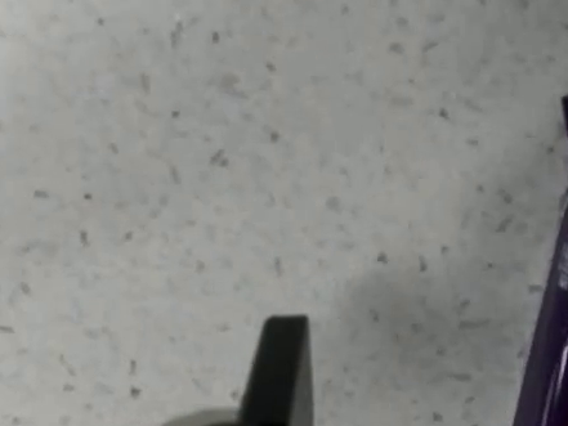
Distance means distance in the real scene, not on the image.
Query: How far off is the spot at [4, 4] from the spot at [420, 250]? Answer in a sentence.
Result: A straight line from the spot at [420, 250] to the spot at [4, 4] would be 9.3 cm long.
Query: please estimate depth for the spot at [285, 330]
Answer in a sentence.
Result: The camera's distance to the spot at [285, 330] comes out to 15.2 cm.
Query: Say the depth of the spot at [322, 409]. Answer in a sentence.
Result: The spot at [322, 409] has a depth from the camera of 20.4 cm.
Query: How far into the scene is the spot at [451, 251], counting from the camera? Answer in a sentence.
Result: Measured from the camera, the spot at [451, 251] is 18.8 cm away.
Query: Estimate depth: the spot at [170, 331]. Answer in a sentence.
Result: The camera's distance to the spot at [170, 331] comes out to 20.3 cm.
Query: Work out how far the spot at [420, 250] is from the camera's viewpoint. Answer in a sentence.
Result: The photo places the spot at [420, 250] at a depth of 18.9 cm.
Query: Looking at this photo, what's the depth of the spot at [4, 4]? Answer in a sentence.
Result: The z-distance from the camera to the spot at [4, 4] is 18.6 cm.
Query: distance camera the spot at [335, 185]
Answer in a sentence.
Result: Judging by eye, the spot at [335, 185] is 18.7 cm from the camera.
